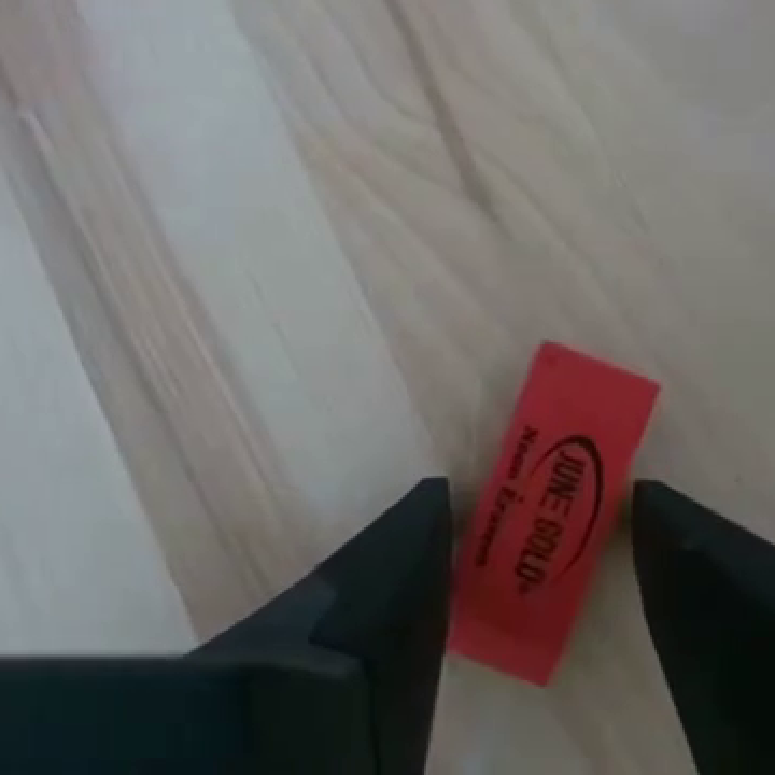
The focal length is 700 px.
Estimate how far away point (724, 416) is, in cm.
10.9
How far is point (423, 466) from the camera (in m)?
0.108
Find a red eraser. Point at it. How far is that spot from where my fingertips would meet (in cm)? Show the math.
Where the fingertips would meet: pixel (545, 515), depth ≈ 11.0 cm
Red eraser: pixel (550, 509), depth ≈ 10.1 cm
Ahead = object depth - fingertip depth = 10.1 - 11.0 = -0.9 cm
Right of the fingertips ≈ 0.0 cm
Down from the fingertips ≈ -0.2 cm
Total distance = sqrt(ahead^2 + right^2 + down^2) = sqrt((-0.9)^2 + 0.0^2 + (-0.2)^2) = 0.9 cm
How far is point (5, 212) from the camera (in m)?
0.111
